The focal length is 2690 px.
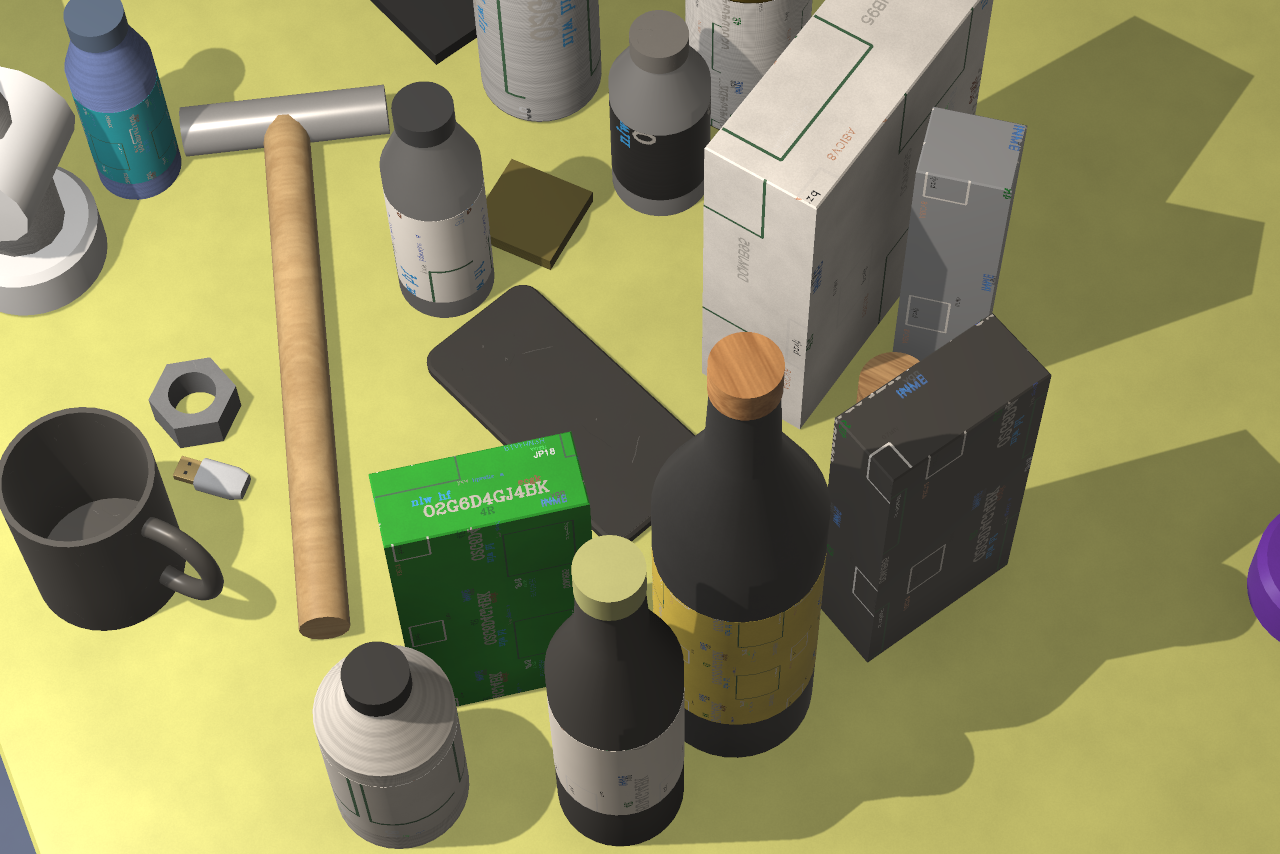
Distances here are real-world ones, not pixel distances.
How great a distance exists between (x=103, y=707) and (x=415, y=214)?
28.3cm

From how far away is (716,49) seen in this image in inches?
54.94

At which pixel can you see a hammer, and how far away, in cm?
(299, 313), 137.6 cm

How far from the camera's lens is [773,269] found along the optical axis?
1258mm

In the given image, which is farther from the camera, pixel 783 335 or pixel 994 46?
pixel 994 46

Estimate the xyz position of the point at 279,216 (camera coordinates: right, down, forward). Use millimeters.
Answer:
(-189, -110, 1408)

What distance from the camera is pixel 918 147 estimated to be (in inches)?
50.72

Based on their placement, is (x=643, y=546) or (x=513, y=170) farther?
(x=513, y=170)

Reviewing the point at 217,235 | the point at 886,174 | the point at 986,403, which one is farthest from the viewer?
the point at 217,235

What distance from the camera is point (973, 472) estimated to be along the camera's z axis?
119.7 cm

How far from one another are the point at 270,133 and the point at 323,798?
373 mm

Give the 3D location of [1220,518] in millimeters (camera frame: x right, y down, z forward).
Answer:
(289, 46, 1339)

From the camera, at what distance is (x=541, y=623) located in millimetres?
1237

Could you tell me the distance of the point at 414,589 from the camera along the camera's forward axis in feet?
3.864

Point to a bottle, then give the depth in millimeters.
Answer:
(742, 557), 1109 millimeters

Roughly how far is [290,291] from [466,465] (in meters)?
0.264

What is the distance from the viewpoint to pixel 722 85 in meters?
1.419

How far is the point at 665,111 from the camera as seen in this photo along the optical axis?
135.6 cm

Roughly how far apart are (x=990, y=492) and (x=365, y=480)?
324 mm
